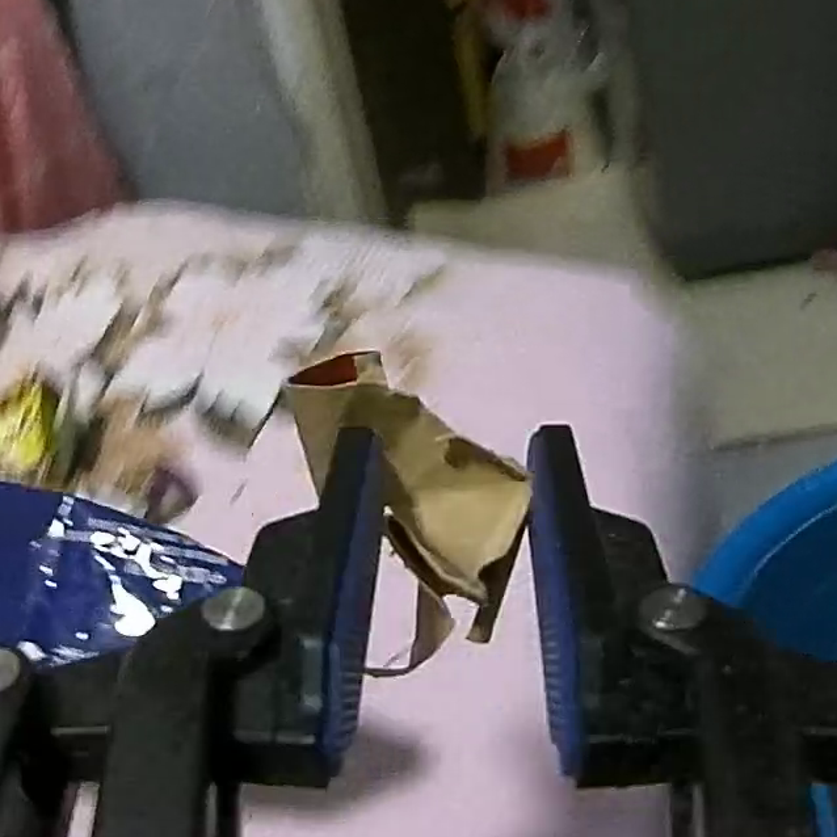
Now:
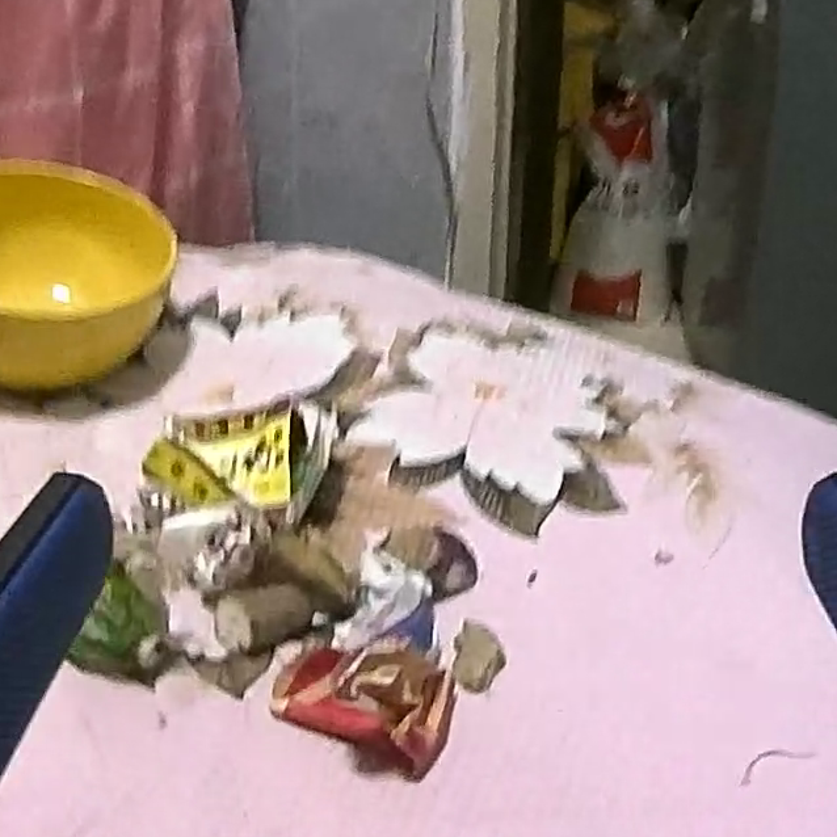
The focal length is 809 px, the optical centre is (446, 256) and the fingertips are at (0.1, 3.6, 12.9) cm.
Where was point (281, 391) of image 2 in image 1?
[57, 360]
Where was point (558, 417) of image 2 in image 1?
[282, 331]
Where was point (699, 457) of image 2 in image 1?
[417, 345]
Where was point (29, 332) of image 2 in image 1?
out of view
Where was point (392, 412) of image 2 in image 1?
[144, 359]
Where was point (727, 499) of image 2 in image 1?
[435, 384]
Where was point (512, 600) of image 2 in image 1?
[217, 515]
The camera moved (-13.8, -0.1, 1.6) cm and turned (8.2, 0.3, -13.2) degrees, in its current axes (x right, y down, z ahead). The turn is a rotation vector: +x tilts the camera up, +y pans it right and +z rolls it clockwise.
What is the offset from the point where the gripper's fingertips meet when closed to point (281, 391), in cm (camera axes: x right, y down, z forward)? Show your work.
Same point in image 1: (57, 360)
Lens distortion: too large to triangulate
Depth ≈ 35.8 cm
Right of the camera ≈ -7.5 cm
Down from the camera ≈ 6.1 cm
Offset = (right, down, depth) - fingertips = (-7.5, 6.1, 35.8) - (0.1, 3.6, 12.9) = (-7.6, 2.5, 22.9) cm
Between the fingers? no
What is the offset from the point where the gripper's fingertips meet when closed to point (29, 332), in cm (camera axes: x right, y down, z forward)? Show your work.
Same point in image 1: out of view, so can't triangulate
Depth ≈ 30.6 cm
Right of the camera ≈ -17.5 cm
Down from the camera ≈ 3.2 cm
Offset = (right, down, depth) - fingertips = (-17.5, 3.2, 30.6) - (0.1, 3.6, 12.9) = (-17.6, -0.4, 17.7) cm
Between the fingers? no
